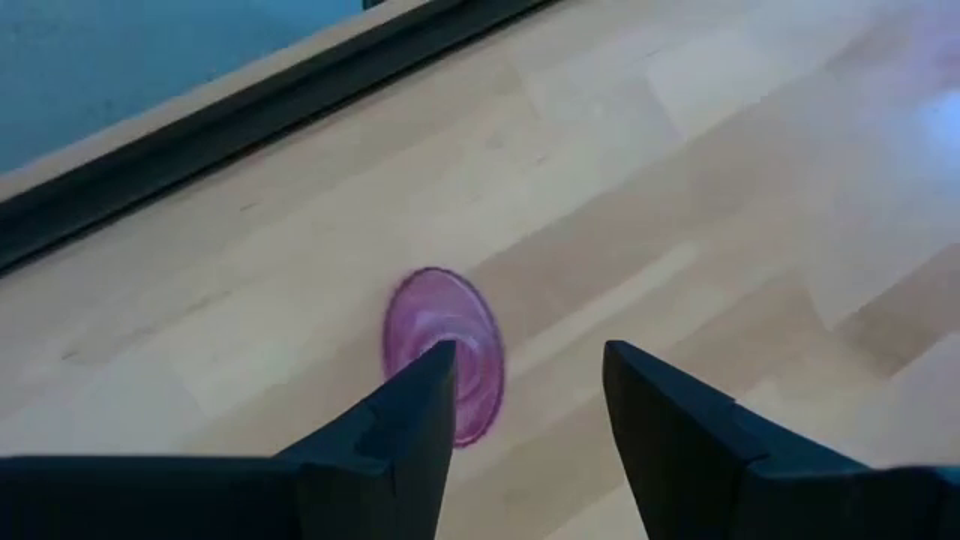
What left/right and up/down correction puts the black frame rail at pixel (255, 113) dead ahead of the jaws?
112 millimeters left / 50 millimeters up
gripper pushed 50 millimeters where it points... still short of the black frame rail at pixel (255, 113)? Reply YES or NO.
YES
